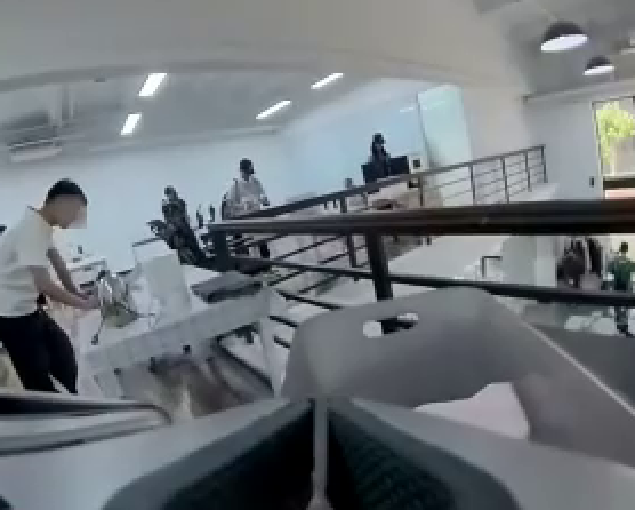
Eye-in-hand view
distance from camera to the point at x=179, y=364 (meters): 2.58
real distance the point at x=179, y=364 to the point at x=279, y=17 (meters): 2.95
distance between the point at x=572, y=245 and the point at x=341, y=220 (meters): 7.69
